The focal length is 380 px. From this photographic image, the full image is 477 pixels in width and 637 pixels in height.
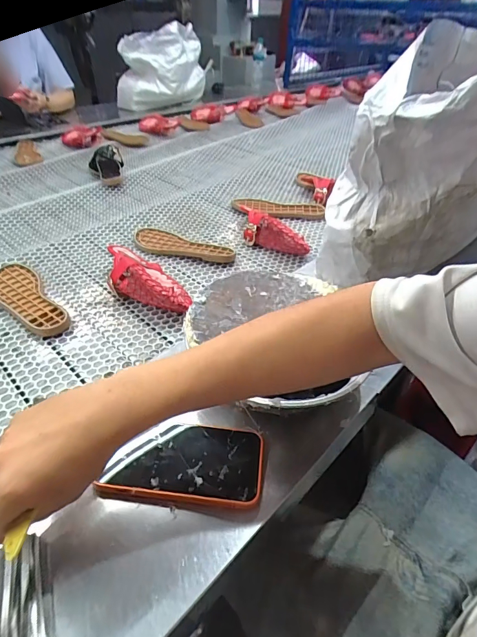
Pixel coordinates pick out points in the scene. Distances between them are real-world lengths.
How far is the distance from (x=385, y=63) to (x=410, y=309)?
2683 mm

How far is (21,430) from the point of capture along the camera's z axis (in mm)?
282

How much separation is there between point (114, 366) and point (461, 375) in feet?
1.358

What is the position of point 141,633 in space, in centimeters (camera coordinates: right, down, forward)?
(-7.2, 23.5, 28.5)

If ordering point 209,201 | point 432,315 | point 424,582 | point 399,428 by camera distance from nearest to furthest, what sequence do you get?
1. point 432,315
2. point 424,582
3. point 399,428
4. point 209,201

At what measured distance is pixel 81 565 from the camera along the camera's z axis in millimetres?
316

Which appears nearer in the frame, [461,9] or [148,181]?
[148,181]

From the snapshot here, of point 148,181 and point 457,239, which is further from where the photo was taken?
point 148,181

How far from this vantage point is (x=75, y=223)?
2.691 feet

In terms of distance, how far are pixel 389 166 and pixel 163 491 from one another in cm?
49.0

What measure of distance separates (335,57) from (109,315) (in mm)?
2217

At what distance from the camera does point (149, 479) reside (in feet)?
1.187

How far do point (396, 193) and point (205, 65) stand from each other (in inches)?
50.52

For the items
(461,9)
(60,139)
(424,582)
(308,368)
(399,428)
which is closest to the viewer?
(308,368)

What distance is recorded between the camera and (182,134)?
132.3cm

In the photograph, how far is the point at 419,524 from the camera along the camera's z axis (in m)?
0.476

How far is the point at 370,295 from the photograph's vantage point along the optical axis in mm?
315

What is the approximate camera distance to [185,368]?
30.0cm

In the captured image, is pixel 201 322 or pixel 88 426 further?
pixel 201 322

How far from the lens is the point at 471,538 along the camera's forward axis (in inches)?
17.58

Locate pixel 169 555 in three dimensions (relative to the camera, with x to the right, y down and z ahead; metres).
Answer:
(-0.059, 0.201, 0.323)

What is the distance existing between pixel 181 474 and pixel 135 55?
4.670 feet

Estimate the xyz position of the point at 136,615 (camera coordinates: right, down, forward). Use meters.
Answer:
(-0.078, 0.228, 0.293)
